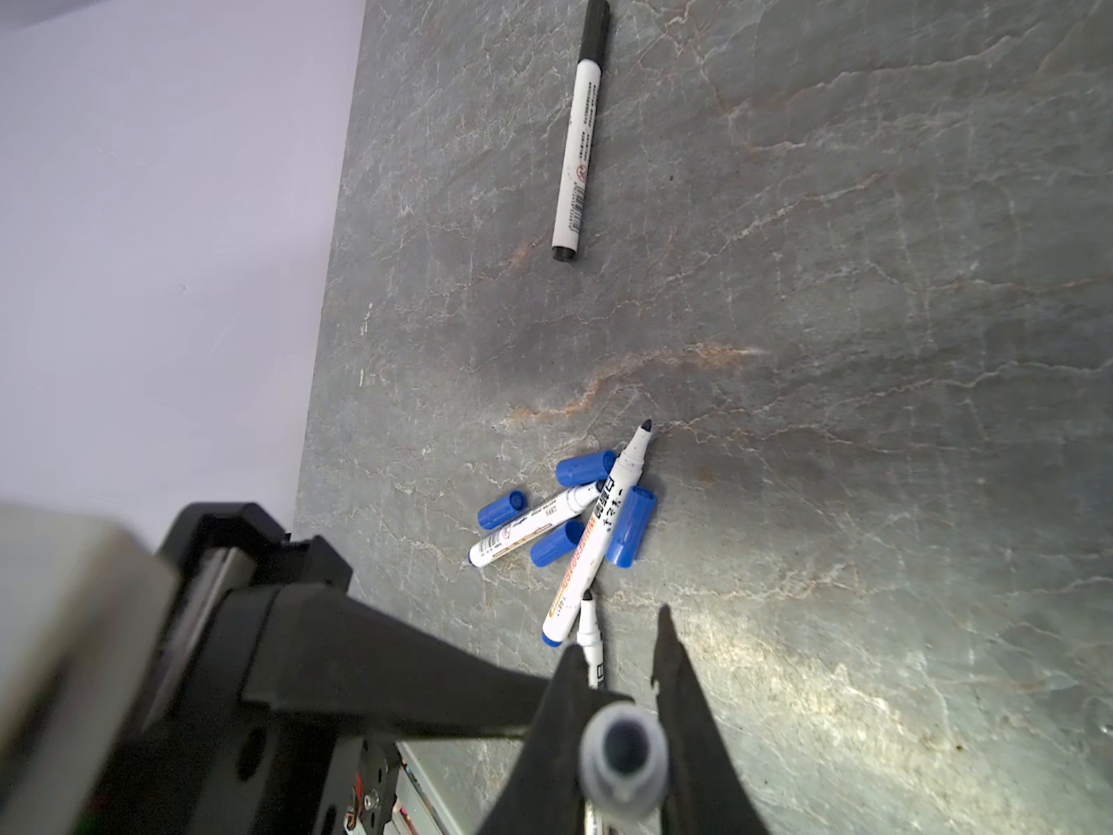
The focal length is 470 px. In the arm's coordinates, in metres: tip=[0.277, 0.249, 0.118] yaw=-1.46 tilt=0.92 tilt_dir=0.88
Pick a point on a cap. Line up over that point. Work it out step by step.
Cap: at (638, 509)
Where the gripper would land: (810, 579)
Offset right in the image ~ -0.073 m
Offset up in the image ~ 0.021 m
Image right, in the arm's axes = (cos(yaw), sin(yaw)) = (cos(-1.46), sin(-1.46)) = (0.111, -0.994)
Image up, in the arm's axes = (-sin(yaw), cos(yaw)) = (0.994, 0.111)
Move = offset right * image right + offset up * image up = -0.073 * (0.111, -0.994) + 0.021 * (0.994, 0.111) = (0.013, 0.075) m
New position = tip + move = (0.277, 0.249) + (0.013, 0.075) = (0.290, 0.324) m
Distance to move = sqrt(0.013**2 + 0.075**2) = 0.076 m
Lined up to begin with (within 0.02 m)? 0.076 >= 0.02, so no
